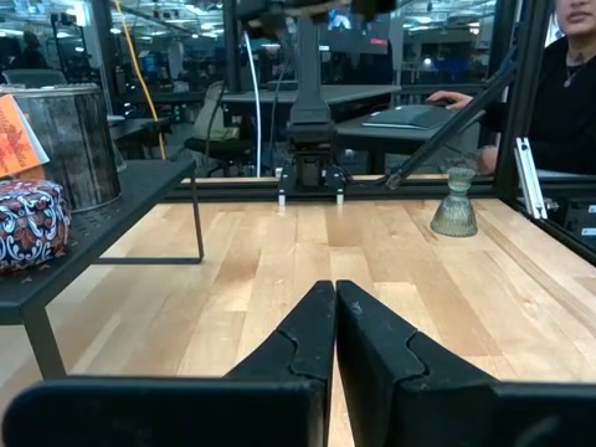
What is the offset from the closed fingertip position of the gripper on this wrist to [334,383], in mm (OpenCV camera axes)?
(21, 111, 220)

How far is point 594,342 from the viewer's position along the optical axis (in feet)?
1.235

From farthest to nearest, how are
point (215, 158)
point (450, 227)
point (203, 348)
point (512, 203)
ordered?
point (215, 158) → point (512, 203) → point (450, 227) → point (203, 348)

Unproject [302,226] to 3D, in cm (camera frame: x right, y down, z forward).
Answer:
(0.7, 0.5, 65.1)

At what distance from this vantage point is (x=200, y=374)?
0.342m

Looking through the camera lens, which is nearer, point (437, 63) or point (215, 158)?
point (215, 158)

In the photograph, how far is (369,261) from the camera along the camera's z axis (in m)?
0.534

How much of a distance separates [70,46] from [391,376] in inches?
108.23

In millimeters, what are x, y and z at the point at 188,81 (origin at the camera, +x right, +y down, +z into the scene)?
(-708, -914, 2578)

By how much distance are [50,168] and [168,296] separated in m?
0.213

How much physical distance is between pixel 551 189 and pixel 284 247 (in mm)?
484

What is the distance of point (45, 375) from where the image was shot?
206 millimetres

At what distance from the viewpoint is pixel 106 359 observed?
363mm

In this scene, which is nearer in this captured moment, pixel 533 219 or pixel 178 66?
pixel 533 219

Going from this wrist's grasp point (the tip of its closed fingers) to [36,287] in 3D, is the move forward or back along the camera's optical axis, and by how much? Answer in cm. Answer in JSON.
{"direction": "forward", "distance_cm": 9.8}

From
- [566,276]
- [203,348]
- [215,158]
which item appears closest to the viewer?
[203,348]

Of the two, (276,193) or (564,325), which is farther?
(276,193)

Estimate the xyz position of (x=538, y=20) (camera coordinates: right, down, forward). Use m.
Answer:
(0.381, -0.322, 0.638)

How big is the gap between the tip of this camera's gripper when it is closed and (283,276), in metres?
0.397

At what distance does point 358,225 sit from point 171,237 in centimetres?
29.3

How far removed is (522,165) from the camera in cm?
70.8

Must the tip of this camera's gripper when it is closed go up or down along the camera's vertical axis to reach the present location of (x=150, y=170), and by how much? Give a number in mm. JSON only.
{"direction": "up", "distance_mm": 79}

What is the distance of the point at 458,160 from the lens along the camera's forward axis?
0.820 metres

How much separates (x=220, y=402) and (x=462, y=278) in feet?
1.646

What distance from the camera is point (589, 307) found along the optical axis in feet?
1.406

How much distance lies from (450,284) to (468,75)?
2.418 meters

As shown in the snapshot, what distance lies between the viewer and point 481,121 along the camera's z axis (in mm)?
807
